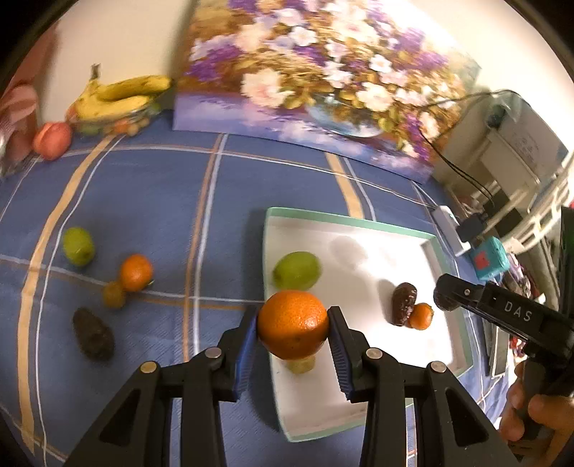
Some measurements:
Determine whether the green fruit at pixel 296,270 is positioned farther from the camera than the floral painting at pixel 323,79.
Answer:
Nope
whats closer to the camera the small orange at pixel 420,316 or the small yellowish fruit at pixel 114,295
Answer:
The small yellowish fruit
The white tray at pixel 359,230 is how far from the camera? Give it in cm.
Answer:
28.8 cm
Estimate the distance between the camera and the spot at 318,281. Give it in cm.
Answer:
24.0 cm
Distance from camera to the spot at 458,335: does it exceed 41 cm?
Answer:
Nope
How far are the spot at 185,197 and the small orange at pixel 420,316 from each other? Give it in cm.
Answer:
32.3 cm
